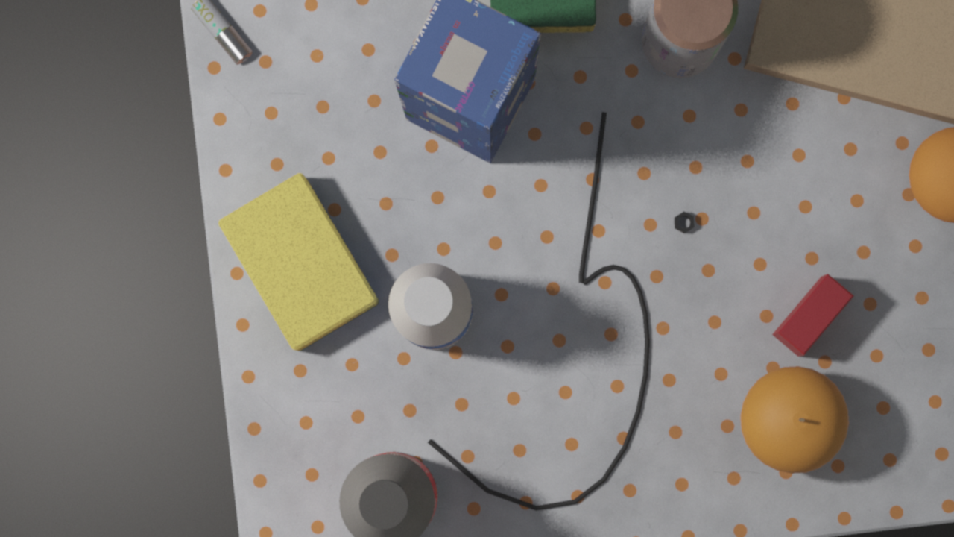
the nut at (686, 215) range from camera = 1.63 m
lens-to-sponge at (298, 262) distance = 1.61 m
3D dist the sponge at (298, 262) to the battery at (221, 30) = 0.17 m
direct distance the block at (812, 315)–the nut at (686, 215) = 0.11 m
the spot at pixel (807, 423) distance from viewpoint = 1.57 m
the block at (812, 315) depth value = 1.60 m
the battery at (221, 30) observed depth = 1.64 m
